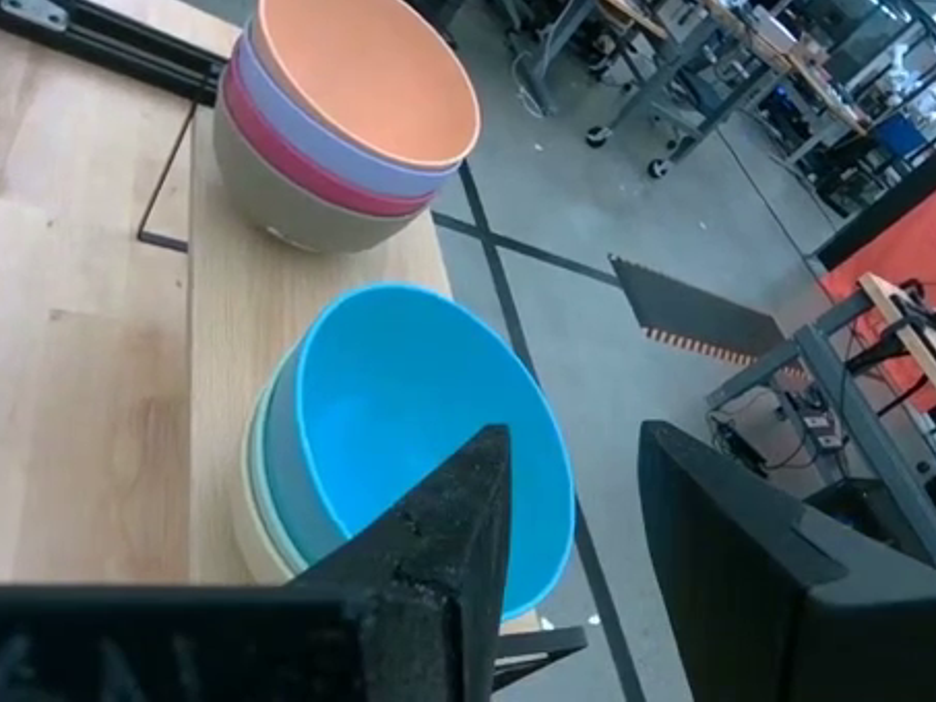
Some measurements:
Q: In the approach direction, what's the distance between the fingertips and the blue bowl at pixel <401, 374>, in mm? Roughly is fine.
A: ~208 millimeters
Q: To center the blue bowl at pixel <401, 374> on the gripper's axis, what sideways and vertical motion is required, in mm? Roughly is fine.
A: 62 millimeters to the left; 79 millimeters down
